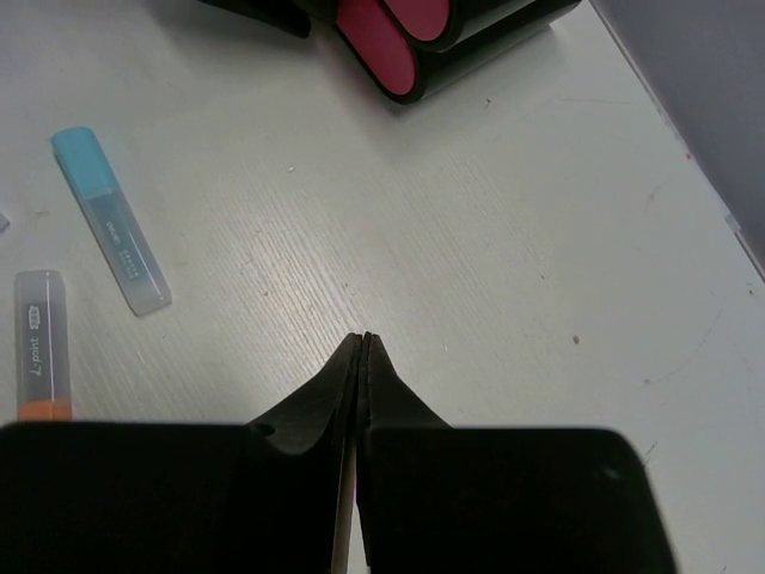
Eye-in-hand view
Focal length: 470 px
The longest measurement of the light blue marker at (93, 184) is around 118 millimetres.
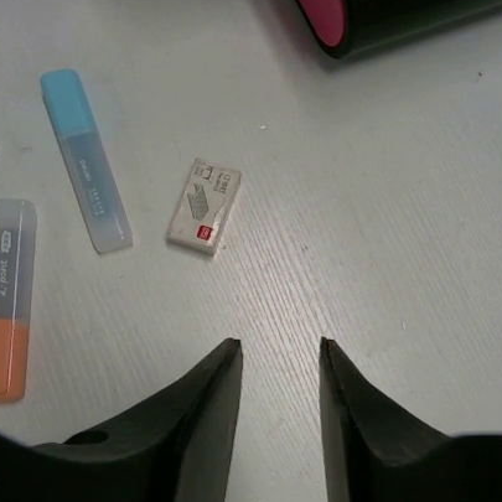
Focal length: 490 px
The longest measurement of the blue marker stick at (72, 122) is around 118 millimetres.
